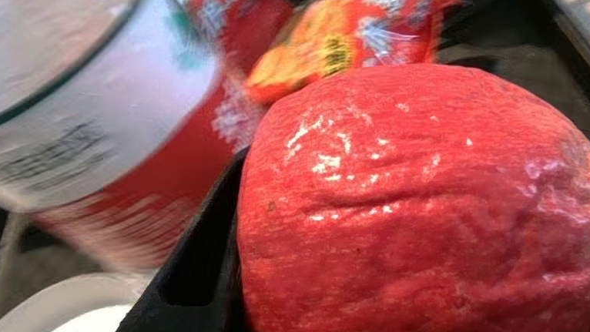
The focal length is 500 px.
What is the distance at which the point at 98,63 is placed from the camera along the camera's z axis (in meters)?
0.11

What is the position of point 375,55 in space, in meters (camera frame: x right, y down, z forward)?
(0.032, -0.044, 0.195)

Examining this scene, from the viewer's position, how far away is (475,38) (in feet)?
0.76

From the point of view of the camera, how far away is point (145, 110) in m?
0.12

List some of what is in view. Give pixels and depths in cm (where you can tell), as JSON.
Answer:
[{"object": "red-and-yellow snack packet", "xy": [343, 37], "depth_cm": 20.0}, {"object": "clear cup", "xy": [36, 72]}]

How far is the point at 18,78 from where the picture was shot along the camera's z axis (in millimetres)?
104

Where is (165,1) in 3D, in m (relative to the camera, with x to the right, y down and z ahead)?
(-0.029, -0.038, 0.122)

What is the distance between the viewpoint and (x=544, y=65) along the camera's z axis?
20.6 centimetres

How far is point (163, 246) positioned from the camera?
141 mm

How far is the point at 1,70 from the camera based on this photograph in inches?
4.08

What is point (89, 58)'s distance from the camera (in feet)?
0.35
